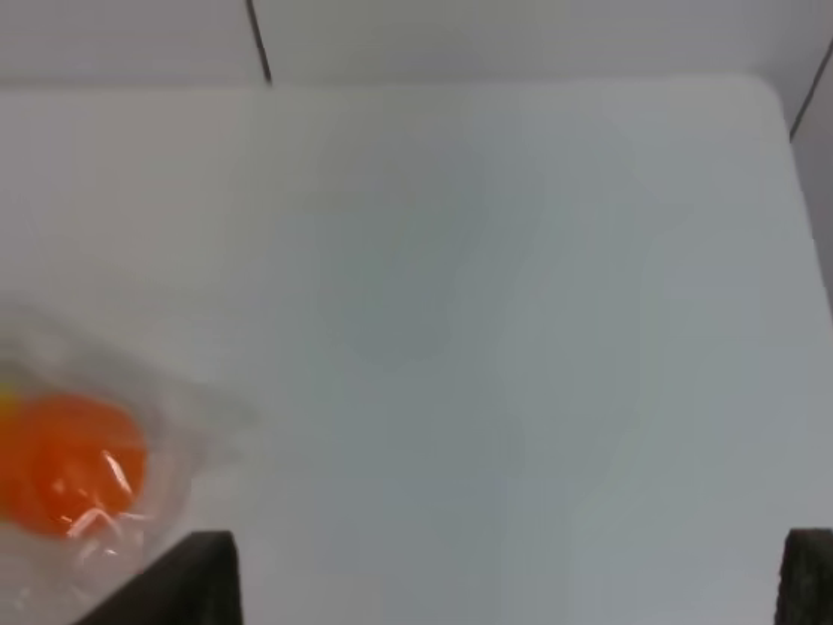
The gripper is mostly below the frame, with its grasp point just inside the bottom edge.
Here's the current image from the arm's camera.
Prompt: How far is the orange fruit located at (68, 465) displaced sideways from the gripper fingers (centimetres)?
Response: left by 23 centimetres

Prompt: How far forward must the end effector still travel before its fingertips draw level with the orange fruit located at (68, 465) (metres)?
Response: 0.34 metres

